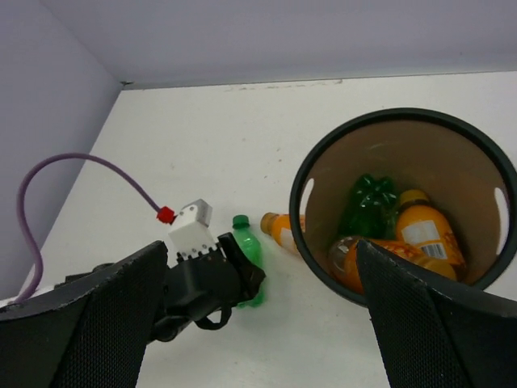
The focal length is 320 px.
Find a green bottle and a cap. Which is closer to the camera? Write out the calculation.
Green bottle: pixel (248, 242), depth ≈ 54.6 cm
Cap: pixel (409, 196), depth ≈ 40.8 cm
Compare the depths: 40.8 < 54.6
Closer to the camera: cap
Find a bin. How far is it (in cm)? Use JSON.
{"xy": [433, 153], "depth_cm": 33.5}
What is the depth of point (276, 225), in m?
0.530
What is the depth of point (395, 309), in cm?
10.5
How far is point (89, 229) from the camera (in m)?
0.749
